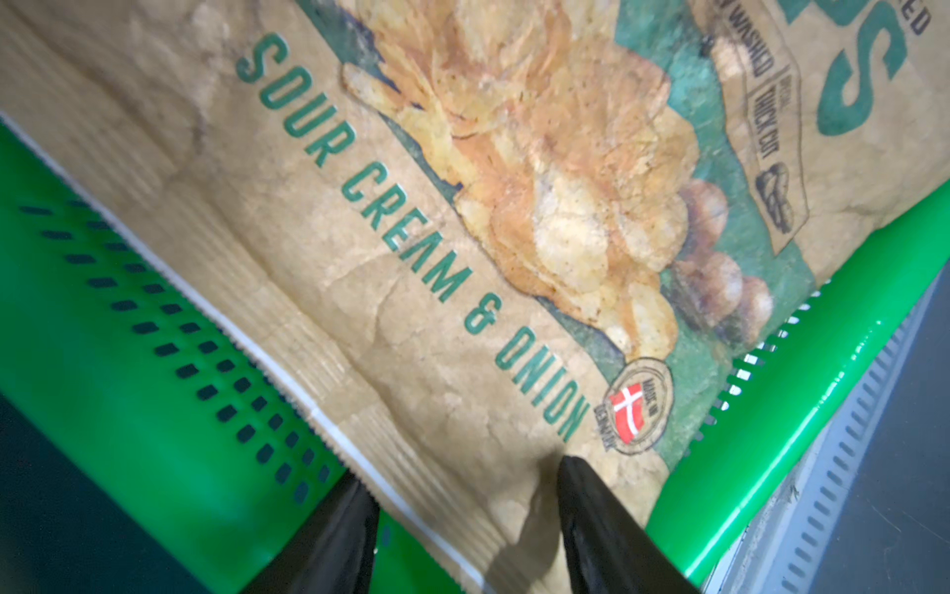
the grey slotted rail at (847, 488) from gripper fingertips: 32.3 centimeters
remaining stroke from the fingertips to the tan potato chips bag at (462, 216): 2.5 centimeters
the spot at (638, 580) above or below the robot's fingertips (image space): below
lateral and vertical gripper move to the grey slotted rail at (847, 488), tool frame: right: 27.5 centimeters, down: 14.3 centimeters
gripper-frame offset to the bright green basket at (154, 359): left: 7.3 centimeters, up: 4.0 centimeters, back: 0.1 centimeters
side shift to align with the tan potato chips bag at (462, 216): left: 0.2 centimeters
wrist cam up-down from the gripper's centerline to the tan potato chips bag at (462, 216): up: 6.4 centimeters
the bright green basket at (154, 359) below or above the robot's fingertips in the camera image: above
